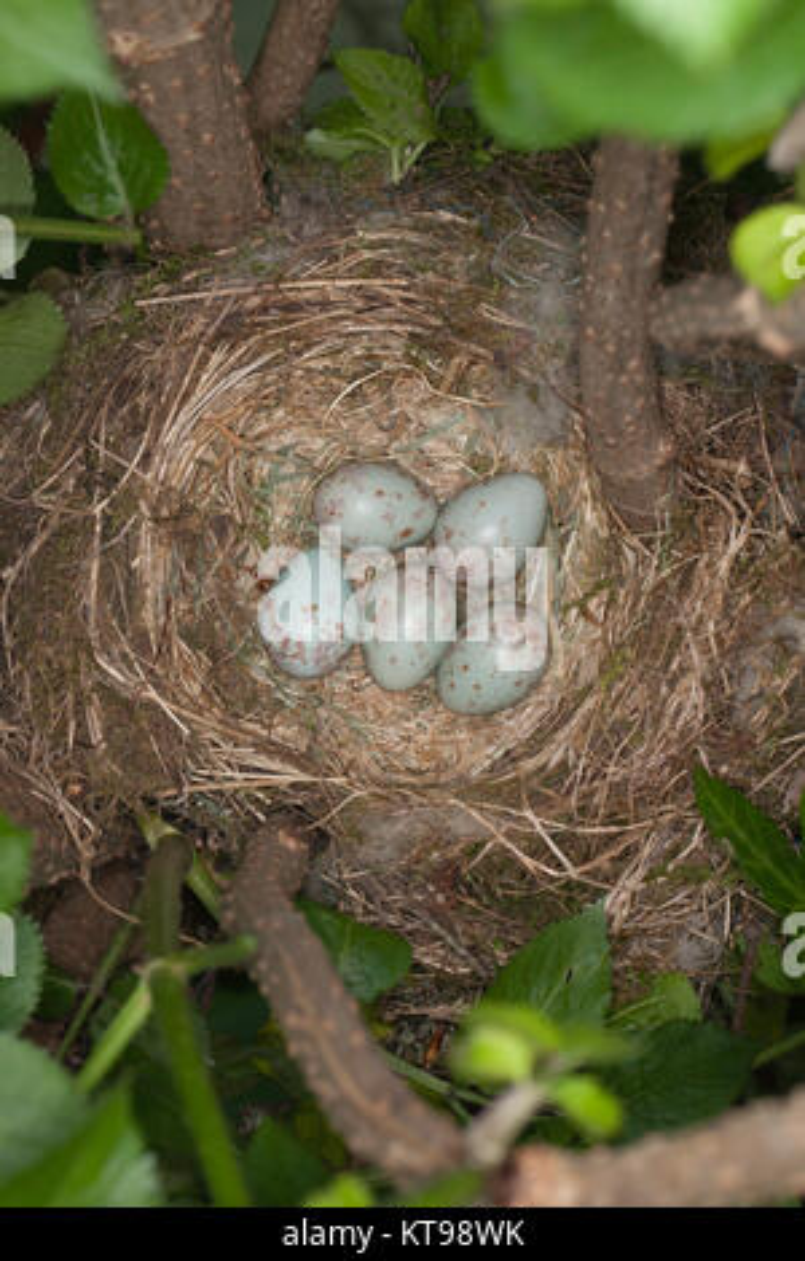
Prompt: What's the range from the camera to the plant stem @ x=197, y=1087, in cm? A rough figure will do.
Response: Roughly 35 cm

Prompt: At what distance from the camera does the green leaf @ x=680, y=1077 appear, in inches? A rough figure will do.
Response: Roughly 16 in

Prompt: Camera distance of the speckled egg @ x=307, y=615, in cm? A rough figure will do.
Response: Roughly 48 cm

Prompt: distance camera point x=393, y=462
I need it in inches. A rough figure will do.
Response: Roughly 20 in

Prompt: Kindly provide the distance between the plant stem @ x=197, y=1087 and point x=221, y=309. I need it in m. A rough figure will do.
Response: Roughly 0.20 m

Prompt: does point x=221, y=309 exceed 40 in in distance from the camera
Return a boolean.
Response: False

